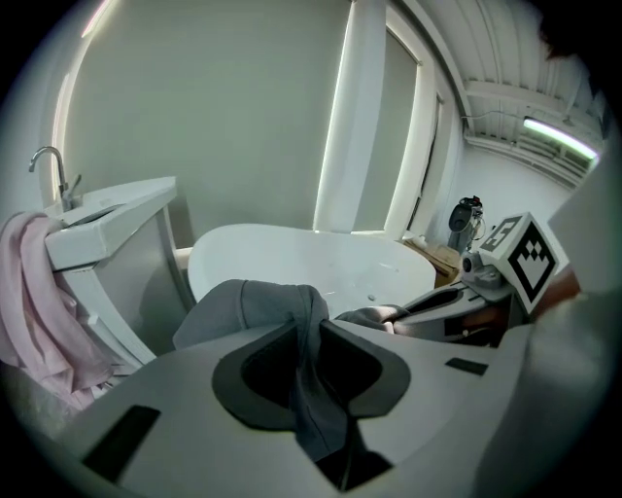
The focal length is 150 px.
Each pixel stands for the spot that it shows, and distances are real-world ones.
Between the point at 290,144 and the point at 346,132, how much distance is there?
337 millimetres

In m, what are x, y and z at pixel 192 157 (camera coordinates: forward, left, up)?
(0.494, 0.520, 0.420)

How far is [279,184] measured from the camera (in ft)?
2.595

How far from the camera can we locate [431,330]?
102 millimetres

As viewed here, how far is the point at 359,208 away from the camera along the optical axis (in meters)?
1.197

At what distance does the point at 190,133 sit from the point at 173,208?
35.6 centimetres

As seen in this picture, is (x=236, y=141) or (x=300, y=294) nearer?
(x=300, y=294)

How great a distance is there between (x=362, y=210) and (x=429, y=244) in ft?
2.402

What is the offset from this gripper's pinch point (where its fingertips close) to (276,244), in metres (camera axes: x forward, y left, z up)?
(0.573, 0.156, 0.077)

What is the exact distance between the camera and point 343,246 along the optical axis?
37.60 inches

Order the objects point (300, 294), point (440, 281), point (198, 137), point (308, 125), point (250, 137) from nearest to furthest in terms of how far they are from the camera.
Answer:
point (300, 294) < point (198, 137) < point (250, 137) < point (308, 125) < point (440, 281)

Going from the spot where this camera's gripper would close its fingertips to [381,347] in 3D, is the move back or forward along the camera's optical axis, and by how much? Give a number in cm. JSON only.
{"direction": "back", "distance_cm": 5.2}

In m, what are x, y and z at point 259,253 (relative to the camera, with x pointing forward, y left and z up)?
(0.596, 0.205, -0.016)

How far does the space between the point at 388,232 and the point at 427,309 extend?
5.426 ft

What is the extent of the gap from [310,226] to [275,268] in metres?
0.489

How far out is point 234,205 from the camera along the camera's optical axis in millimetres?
709

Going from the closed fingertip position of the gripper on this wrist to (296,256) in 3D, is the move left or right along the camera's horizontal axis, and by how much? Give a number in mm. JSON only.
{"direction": "left", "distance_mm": 67}

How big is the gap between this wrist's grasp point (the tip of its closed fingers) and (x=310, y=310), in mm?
13

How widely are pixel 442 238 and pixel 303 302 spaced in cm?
378.9

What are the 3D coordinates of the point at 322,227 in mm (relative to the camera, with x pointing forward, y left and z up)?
(1020, -102, 160)

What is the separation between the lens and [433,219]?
2009mm

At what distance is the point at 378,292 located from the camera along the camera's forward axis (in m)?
1.040

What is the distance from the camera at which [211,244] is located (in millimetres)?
351

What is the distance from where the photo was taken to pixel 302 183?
0.865 meters

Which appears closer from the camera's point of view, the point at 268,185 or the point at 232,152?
the point at 232,152

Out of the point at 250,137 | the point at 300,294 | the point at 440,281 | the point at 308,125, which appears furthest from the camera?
the point at 440,281

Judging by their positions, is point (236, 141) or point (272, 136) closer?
point (236, 141)
